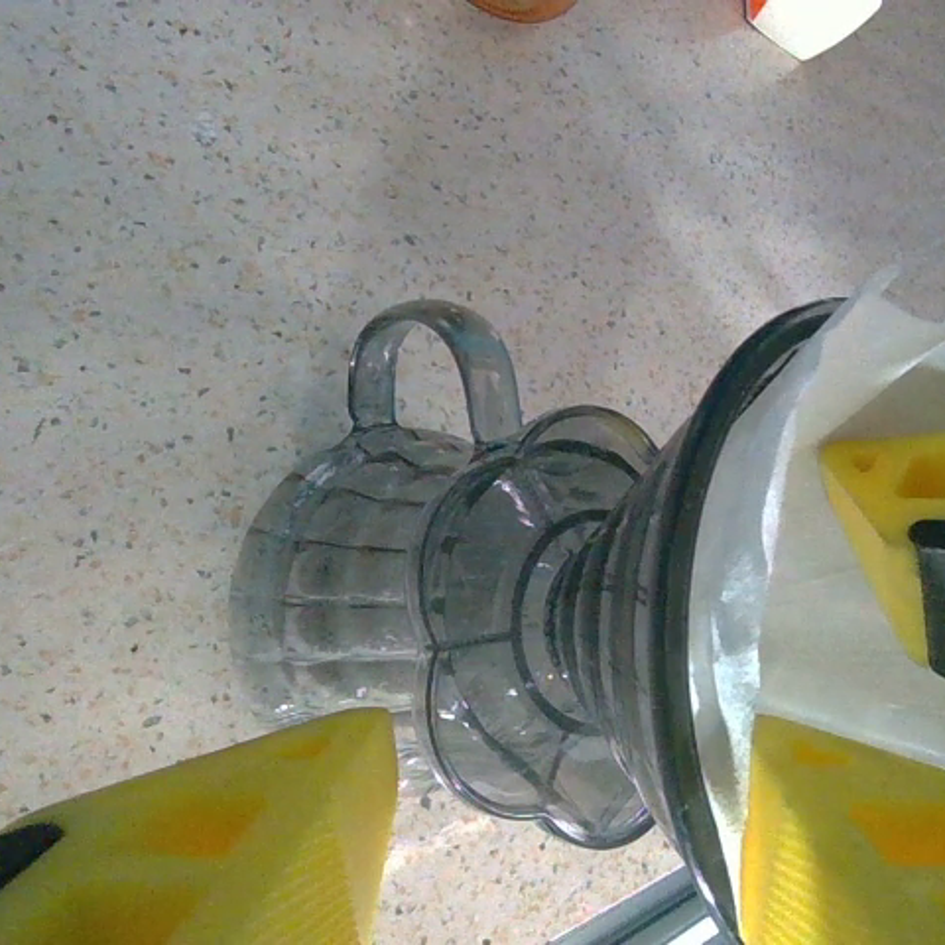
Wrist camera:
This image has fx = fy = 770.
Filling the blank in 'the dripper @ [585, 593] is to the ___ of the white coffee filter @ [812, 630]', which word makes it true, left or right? left
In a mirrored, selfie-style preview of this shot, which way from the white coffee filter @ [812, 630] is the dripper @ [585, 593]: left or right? right
